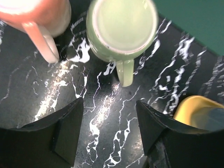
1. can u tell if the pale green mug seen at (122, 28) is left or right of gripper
Right, I think.
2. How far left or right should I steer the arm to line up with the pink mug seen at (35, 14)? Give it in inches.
3.0 inches to the left.
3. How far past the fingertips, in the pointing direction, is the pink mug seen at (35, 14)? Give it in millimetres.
Still 60 millimetres.
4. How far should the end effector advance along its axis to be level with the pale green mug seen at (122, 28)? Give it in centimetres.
Looks like 6.0 centimetres.
